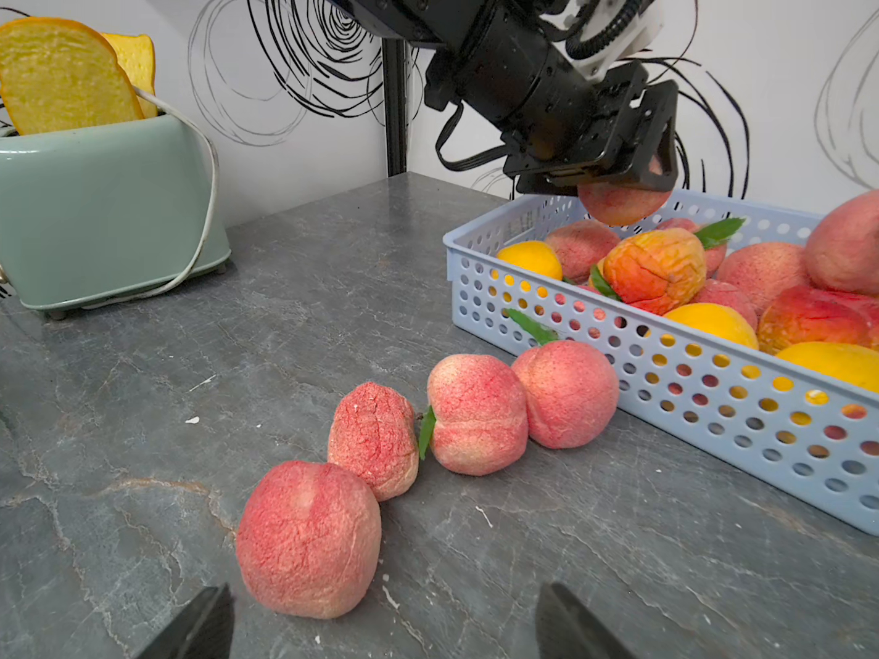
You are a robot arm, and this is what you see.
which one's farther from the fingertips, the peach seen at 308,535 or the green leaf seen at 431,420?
The green leaf

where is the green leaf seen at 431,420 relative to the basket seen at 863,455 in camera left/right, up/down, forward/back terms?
Left: 223 mm, then up: 13 mm, then forward: 43 mm

